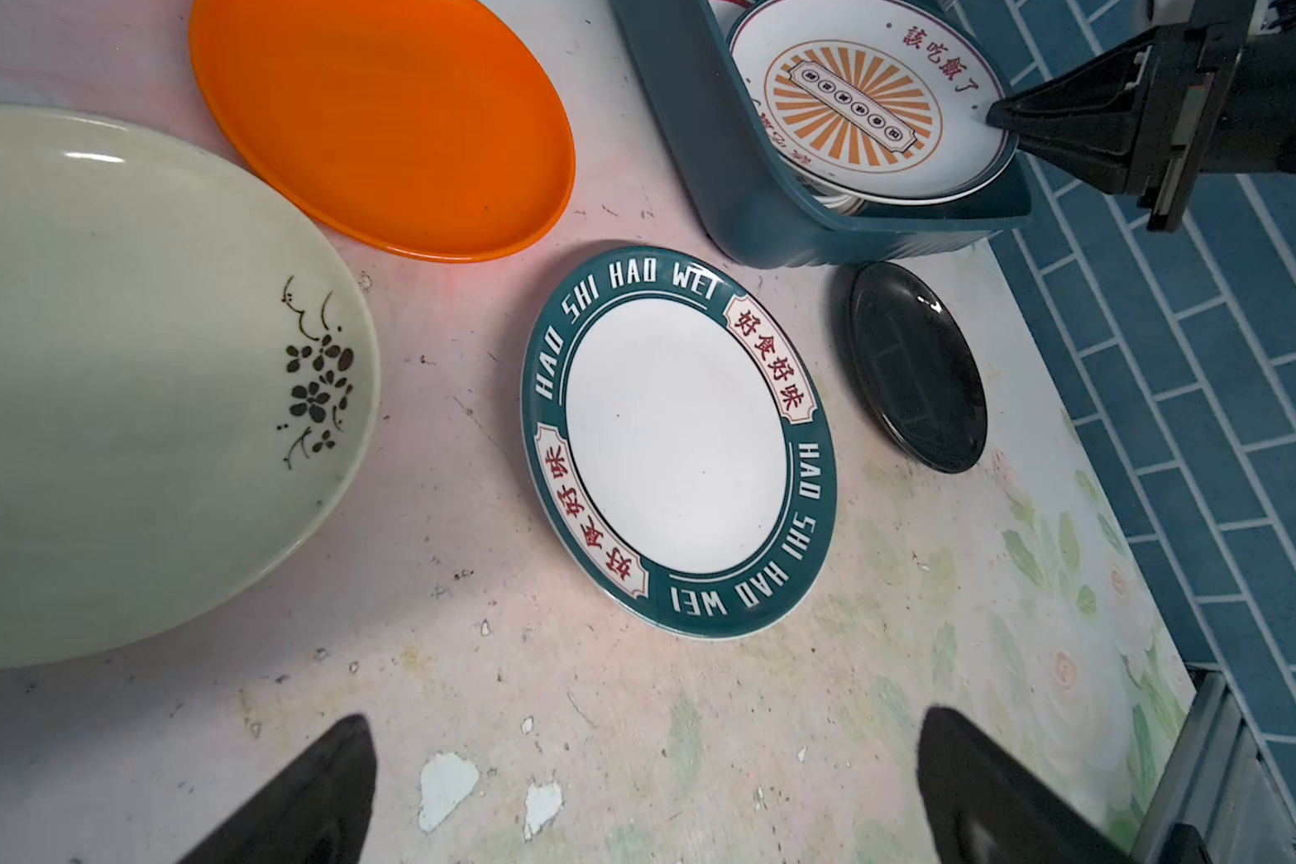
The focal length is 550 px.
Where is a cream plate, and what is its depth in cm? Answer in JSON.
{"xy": [128, 352], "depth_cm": 17.5}
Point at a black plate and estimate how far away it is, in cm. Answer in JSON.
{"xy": [916, 365], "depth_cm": 40.9}
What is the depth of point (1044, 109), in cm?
31.3
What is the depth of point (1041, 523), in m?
0.45
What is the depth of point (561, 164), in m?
0.28
